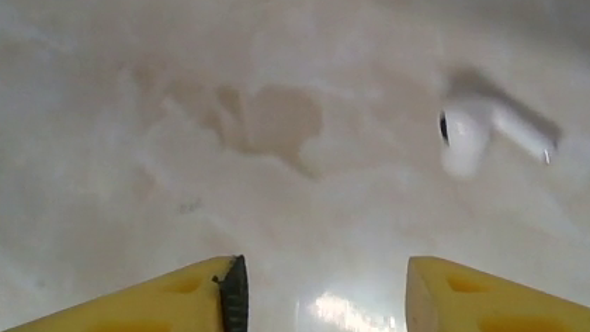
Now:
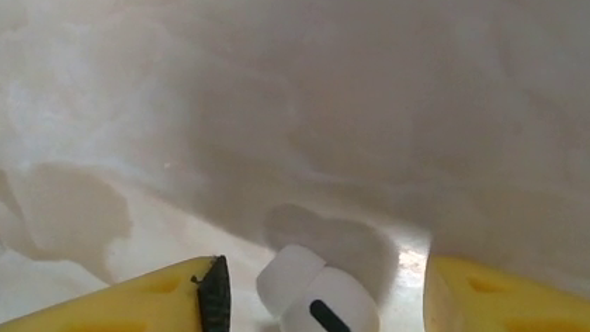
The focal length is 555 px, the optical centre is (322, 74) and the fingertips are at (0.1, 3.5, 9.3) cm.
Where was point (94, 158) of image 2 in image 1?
[306, 81]
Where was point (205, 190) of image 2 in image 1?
[380, 99]
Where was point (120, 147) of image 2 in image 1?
[325, 73]
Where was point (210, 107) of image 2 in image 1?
[389, 47]
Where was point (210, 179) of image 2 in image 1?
[383, 91]
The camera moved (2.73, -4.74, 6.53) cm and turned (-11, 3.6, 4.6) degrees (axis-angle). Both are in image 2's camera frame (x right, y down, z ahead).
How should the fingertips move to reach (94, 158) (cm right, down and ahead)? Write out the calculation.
In image 1: (306, 81)
Lens distortion: small
Without the rotation = (306, 81) rotated by (11, -3.6, -4.6) degrees = (267, -24)
Shift in y = -24 - 158 = -182 px
Pixels from centre = -24 - 74 = -98 px
Depth = (focal length · move down - pixels from centre · move ahead) / shift = (555 · (-4.74) - (-98) · 6.53) / (-182) = (-2630.7 - (-639.94)) / (-182) = -1990.76 / (-182) = 10.9 cm
Right of the camera = (x - centre x) · depth / focal length = (94 - 322) · 10.9 / 555 = -4.5 cm
Down from the camera = (y - centre y) · depth / focal length = (158 - 74) · 10.9 / 555 = 1.6 cm
From the fingertips = (right, down, depth) - fingertips = (-4.5, 1.6, 10.9) - (0.1, 3.5, 9.3) = (-4.6, -1.9, 1.6) cm
Between the fingers? no
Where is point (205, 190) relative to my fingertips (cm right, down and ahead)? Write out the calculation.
In image 1: (380, 99)
Lens distortion: small
Without the rotation = (380, 99) rotated by (11, -3.6, -4.6) degrees = (343, -11)
Shift in y = -11 - 190 = -201 px
Pixels from centre = -11 - 74 = -85 px
Depth = (focal length · move down - pixels from centre · move ahead) / shift = (555 · (-4.74) - (-85) · 6.53) / (-201) = (-2630.7 - (-555.05)) / (-201) = -2075.65 / (-201) = 10.3 cm
Right of the camera = (x - centre x) · depth / focal length = (205 - 322) · 10.3 / 555 = -2.2 cm
Down from the camera = (y - centre y) · depth / focal length = (190 - 74) · 10.3 / 555 = 2.2 cm
From the fingertips = (right, down, depth) - fingertips = (-2.2, 2.2, 10.3) - (0.1, 3.5, 9.3) = (-2.3, -1.3, 1.0) cm
Between the fingers? maybe
